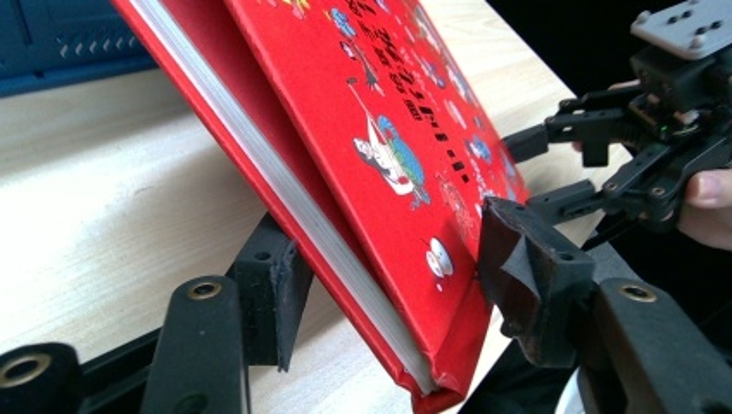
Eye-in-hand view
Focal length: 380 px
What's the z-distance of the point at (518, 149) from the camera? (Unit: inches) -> About 11.4 inches from the camera.
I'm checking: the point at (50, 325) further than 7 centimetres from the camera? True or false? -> true
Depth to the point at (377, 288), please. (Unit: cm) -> The point at (377, 288) sits about 8.1 centimetres away.
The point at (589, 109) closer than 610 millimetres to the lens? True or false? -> true
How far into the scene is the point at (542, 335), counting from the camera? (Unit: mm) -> I'd estimate 75 millimetres.
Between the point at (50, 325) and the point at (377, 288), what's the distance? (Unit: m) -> About 0.138 metres, straight-line.
